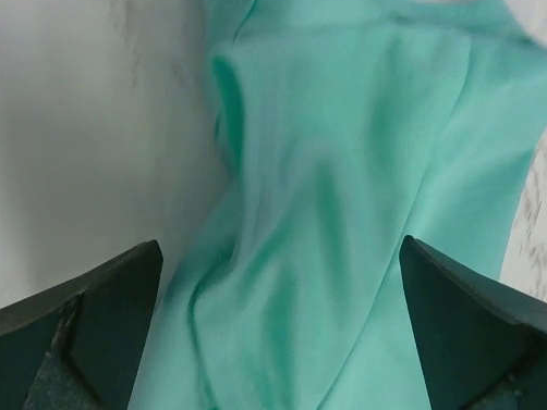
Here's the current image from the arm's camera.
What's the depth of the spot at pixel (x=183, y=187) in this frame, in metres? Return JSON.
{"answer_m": 0.16}
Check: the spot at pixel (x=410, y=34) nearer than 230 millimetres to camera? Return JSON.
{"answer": true}
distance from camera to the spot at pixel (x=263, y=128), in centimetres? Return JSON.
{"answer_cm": 15}
